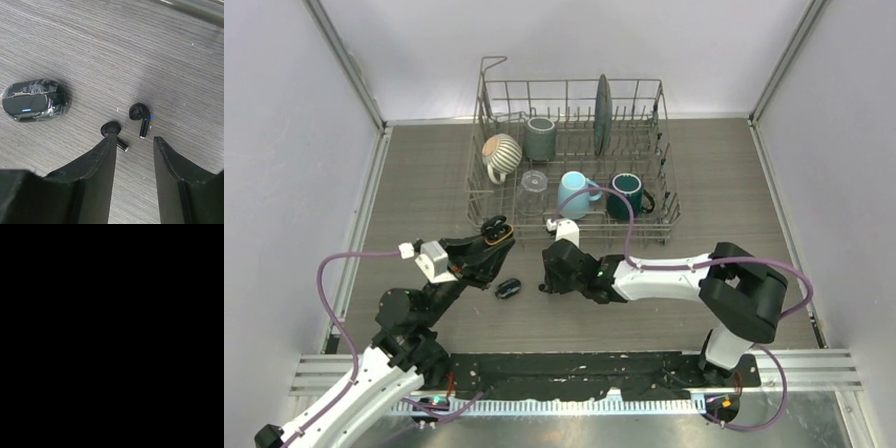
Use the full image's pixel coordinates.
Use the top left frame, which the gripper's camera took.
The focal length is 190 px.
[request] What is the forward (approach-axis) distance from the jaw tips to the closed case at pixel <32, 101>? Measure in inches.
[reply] ~1.5 in
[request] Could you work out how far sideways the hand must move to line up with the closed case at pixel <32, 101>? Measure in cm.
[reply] Left 9.1 cm
